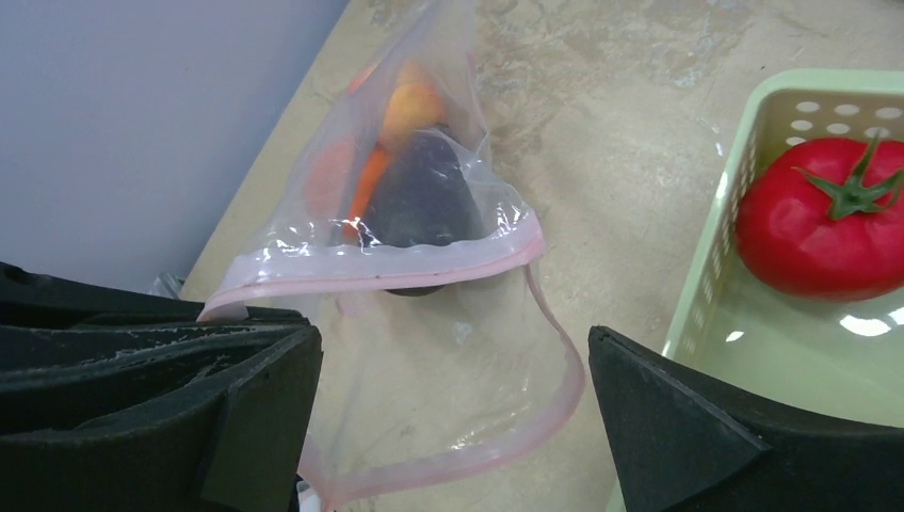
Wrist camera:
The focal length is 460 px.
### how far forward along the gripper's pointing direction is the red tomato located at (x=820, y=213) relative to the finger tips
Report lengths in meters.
The red tomato located at (x=820, y=213) is 0.07 meters ahead.

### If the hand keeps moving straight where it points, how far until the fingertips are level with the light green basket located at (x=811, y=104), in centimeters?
Roughly 12 centimeters.

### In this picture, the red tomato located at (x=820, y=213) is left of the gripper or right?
Right, no doubt.

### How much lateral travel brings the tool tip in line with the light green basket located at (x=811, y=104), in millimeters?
Best guess: 165 millimeters right.

